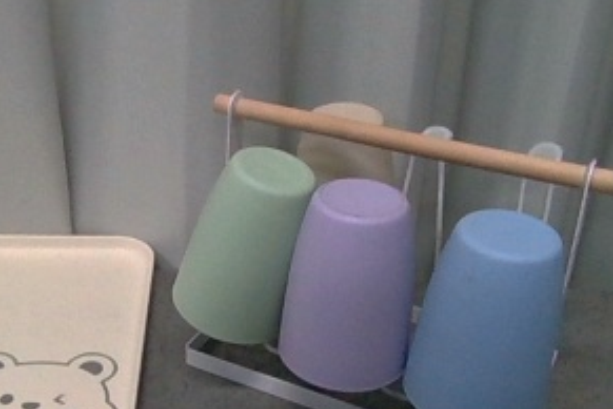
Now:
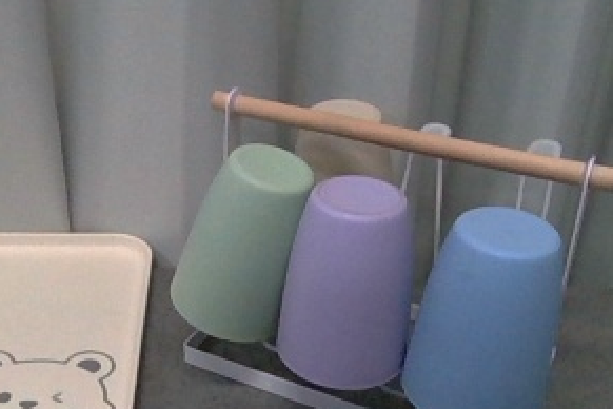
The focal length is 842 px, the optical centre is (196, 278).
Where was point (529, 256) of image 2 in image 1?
[531, 259]
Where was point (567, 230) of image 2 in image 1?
[568, 233]
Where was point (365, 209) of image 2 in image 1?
[366, 212]
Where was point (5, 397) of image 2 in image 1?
[7, 399]
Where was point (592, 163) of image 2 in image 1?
[594, 166]
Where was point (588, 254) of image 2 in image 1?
[590, 256]
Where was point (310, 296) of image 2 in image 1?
[312, 298]
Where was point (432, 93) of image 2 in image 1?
[434, 96]
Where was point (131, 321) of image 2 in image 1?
[133, 323]
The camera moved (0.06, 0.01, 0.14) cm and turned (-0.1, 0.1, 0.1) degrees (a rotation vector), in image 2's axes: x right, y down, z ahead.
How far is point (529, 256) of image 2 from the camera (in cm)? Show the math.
Match in image 1: (531, 259)
Lens distortion: small
Without the rotation = (531, 259) rotated by (0.1, -0.1, -0.1) degrees = (529, 257)
Parallax in y = 257 - 256 = 1 px, too small to triangulate
Depth: about 40.6 cm
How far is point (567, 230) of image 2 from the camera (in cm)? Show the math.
Match in image 1: (568, 233)
Lens distortion: small
Without the rotation = (568, 233) rotated by (0.1, -0.1, -0.1) degrees = (566, 231)
Parallax in x = 566 - 567 = -1 px, too small to triangulate
Depth: about 49.3 cm
